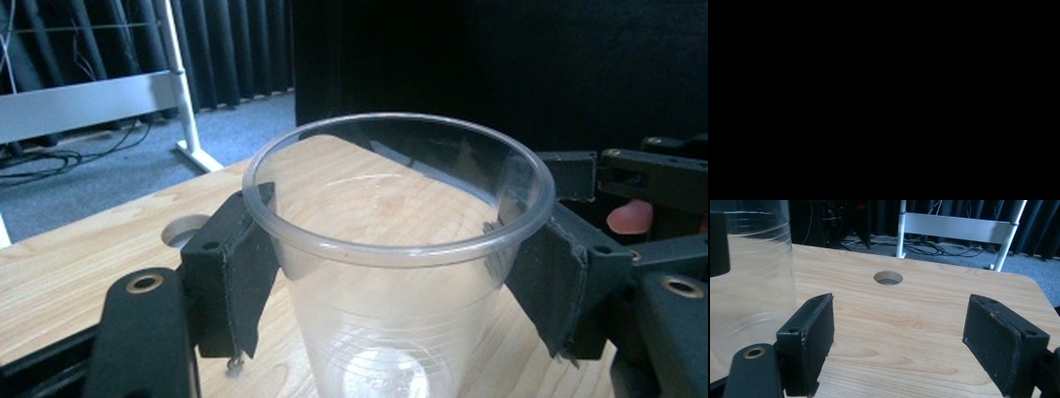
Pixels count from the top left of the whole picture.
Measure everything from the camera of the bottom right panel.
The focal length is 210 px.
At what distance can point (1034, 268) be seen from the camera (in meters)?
1.740

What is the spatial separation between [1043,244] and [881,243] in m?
1.391

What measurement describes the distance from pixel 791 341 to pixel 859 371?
0.513 ft

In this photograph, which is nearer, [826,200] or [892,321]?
[892,321]

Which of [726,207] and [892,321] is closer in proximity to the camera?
[726,207]

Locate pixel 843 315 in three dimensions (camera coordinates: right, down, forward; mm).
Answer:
(-55, 22, 282)

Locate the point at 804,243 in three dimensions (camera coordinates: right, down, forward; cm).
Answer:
(-59.5, -40.6, 155.2)

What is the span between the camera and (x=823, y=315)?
90mm

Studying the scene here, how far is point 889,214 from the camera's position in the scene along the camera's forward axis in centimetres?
209.9

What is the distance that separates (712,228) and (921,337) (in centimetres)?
22.4

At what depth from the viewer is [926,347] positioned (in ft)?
0.798

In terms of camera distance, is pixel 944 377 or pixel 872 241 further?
pixel 872 241

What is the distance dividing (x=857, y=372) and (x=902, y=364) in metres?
0.048

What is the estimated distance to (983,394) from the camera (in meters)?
0.200

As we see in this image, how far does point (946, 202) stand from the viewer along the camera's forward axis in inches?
73.99

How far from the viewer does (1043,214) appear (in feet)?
5.682

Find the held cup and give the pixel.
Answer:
[733,280]

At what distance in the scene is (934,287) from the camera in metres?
0.348
